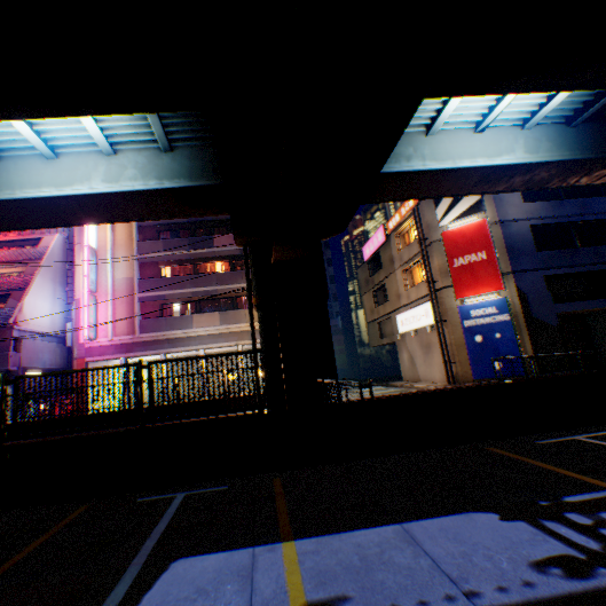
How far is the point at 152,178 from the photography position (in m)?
11.1

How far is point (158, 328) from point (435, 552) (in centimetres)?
2682

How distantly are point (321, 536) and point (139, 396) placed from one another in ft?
15.4

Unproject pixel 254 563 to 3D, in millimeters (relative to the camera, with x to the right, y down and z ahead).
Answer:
(-449, 2384, 3460)

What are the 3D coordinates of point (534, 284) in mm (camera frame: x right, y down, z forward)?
(12702, -1058, 20859)

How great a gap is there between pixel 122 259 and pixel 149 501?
2628 cm

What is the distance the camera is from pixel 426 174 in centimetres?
1264

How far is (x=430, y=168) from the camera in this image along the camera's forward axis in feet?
40.4

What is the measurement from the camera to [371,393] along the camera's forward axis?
27.7 feet

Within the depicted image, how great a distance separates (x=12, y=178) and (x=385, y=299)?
28.0m

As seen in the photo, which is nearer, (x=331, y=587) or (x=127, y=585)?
(x=331, y=587)

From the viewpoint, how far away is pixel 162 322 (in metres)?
27.4

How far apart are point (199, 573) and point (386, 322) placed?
31.7m

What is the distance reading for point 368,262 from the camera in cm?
3659

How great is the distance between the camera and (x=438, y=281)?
2339cm

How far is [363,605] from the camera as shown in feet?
8.96

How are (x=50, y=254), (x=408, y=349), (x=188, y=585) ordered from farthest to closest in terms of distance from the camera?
(x=50, y=254) → (x=408, y=349) → (x=188, y=585)

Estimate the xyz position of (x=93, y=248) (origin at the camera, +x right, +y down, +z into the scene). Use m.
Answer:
(-16.03, -4.23, 27.05)

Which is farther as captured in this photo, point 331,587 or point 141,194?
point 141,194

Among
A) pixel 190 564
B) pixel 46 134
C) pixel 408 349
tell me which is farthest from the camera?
pixel 408 349

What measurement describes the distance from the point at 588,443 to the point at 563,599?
15.0 ft

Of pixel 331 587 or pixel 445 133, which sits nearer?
pixel 331 587

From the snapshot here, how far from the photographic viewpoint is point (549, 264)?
21.2m
